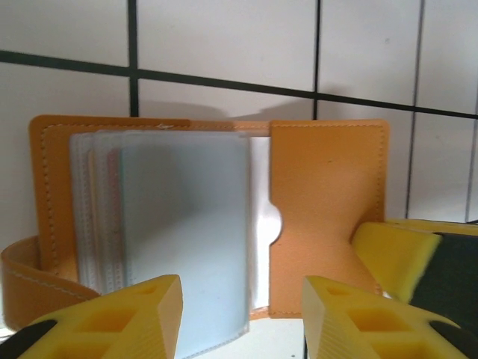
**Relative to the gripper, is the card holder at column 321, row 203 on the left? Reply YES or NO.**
NO

